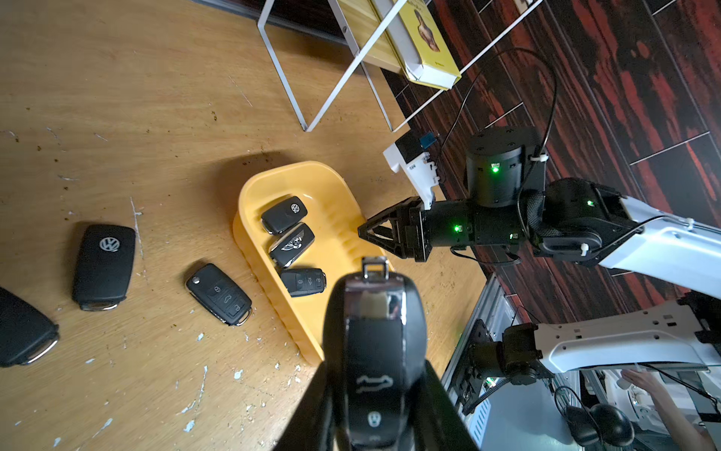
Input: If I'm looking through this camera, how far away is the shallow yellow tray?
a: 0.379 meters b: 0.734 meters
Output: a
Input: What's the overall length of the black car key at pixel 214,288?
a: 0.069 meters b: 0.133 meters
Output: a
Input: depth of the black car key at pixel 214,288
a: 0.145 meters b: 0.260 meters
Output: b
